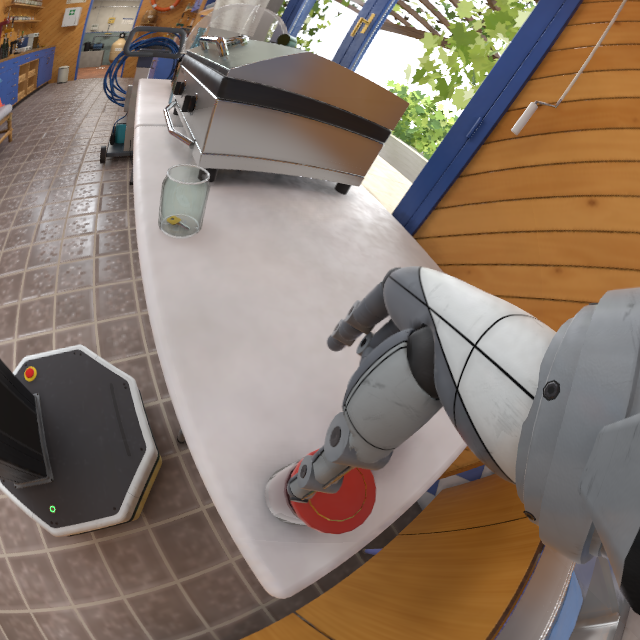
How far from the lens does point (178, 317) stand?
13.26 inches

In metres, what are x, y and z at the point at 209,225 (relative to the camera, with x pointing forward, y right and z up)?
(0.469, -0.200, 0.171)

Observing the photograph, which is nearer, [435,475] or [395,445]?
[395,445]

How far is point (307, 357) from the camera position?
0.39 m

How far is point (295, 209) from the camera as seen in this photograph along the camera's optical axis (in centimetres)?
62.6

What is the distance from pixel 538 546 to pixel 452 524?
0.36 meters

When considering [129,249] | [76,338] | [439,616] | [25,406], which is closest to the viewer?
[439,616]

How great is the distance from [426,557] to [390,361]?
78.9 centimetres

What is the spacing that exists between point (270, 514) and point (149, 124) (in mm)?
1072

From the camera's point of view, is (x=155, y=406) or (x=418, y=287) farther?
(x=155, y=406)

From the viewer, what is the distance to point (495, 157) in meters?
0.61

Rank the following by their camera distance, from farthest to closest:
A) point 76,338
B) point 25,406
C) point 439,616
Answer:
point 76,338, point 25,406, point 439,616

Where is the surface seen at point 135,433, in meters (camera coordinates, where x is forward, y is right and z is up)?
(0.597, -0.487, -0.299)

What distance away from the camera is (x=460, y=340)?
0.222ft

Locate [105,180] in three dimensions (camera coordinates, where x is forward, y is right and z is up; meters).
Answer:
(1.446, -1.532, 0.996)

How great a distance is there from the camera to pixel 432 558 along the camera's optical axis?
1.640 feet

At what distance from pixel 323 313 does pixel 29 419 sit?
2.516 feet

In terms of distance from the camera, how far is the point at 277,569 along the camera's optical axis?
0.20 metres

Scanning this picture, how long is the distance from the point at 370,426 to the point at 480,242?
0.82 m

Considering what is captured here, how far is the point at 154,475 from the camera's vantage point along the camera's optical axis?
679mm

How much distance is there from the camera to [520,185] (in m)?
0.58

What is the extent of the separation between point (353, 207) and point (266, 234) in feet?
1.19
